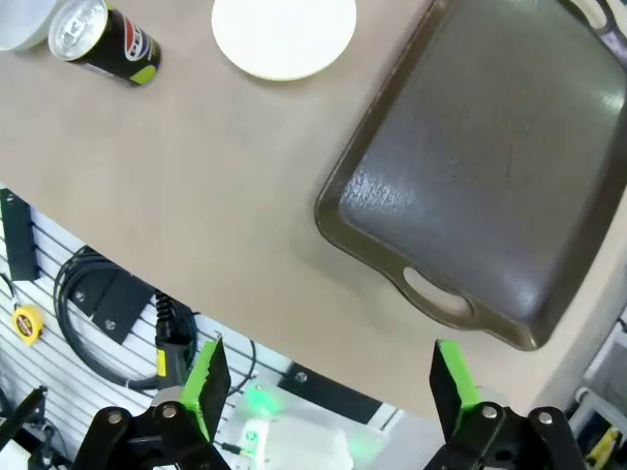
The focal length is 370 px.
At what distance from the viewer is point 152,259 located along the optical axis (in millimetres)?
333

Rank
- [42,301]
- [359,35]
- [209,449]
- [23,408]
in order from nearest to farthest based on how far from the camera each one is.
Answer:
[209,449] < [359,35] < [23,408] < [42,301]

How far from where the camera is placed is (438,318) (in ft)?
1.022

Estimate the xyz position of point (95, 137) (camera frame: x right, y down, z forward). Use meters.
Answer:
(-0.211, -0.095, 0.313)

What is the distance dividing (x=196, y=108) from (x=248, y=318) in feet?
0.655

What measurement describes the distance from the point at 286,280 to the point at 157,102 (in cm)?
20.5

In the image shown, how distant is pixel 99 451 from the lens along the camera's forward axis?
7.1cm

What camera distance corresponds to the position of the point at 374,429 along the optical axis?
530mm

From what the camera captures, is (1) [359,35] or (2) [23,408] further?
(2) [23,408]

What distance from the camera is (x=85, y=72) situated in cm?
30.1

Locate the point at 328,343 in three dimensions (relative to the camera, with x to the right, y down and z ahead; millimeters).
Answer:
(15, 105, 352)

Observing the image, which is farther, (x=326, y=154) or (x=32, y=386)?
(x=32, y=386)

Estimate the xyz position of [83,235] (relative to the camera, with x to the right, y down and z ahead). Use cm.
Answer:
(-23.1, -0.1, 32.7)

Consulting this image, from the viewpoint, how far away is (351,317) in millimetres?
348

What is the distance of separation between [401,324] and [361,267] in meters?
0.073

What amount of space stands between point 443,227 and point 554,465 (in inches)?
11.02

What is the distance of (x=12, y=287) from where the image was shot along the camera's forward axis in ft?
1.564

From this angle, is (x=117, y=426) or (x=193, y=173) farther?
(x=193, y=173)

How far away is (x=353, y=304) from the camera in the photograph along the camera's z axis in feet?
1.136

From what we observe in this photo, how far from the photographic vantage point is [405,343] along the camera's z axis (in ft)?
1.165

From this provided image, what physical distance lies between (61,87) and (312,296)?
0.335 m

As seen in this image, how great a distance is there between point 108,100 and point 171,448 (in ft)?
1.097

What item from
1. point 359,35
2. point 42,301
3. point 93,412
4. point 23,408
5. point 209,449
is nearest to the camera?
point 209,449
